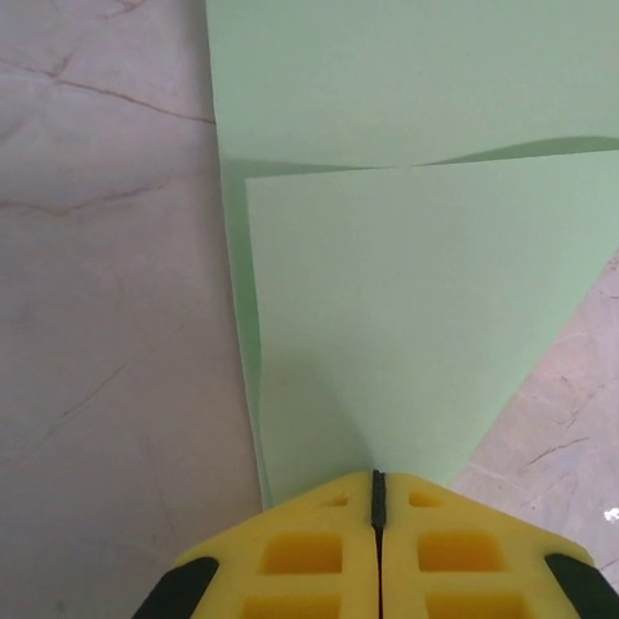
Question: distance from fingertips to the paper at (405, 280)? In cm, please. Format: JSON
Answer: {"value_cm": 4.1}

